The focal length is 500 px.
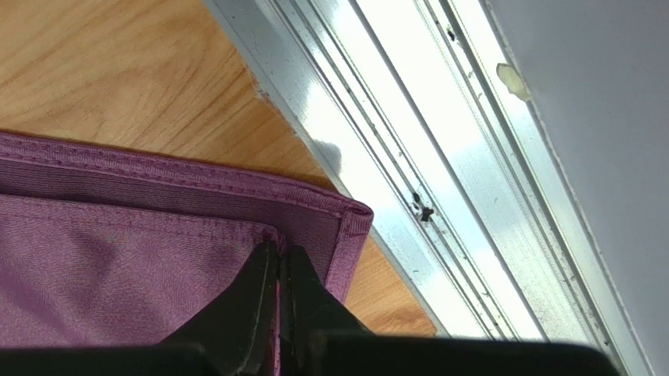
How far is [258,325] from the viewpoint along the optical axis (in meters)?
0.086

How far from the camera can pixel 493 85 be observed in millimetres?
192

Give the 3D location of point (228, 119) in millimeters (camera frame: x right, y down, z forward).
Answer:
(-29, -18, 133)

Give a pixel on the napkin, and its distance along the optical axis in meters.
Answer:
[19, 258], 0.136 meters

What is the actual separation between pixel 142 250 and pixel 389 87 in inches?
3.73

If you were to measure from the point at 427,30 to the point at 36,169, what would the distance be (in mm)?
132

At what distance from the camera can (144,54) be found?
12.2 cm

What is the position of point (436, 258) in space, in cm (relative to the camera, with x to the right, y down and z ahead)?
(3.7, 2.6, 19.0)

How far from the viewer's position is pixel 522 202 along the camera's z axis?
0.703 feet

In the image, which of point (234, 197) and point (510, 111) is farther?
point (510, 111)

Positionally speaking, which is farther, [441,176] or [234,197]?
[441,176]

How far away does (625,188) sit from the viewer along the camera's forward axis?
186 millimetres

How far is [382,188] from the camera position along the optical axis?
17.4cm

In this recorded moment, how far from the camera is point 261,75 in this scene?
0.130 m

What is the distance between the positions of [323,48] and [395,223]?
6.4 centimetres

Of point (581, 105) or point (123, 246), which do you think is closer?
point (123, 246)

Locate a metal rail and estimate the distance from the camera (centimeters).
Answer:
[371, 95], 16.7 centimeters

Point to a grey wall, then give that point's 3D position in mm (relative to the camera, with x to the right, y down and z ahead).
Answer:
[639,95], at (86, -26, 153)

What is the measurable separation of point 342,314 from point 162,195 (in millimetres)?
69

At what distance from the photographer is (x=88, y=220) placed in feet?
0.441
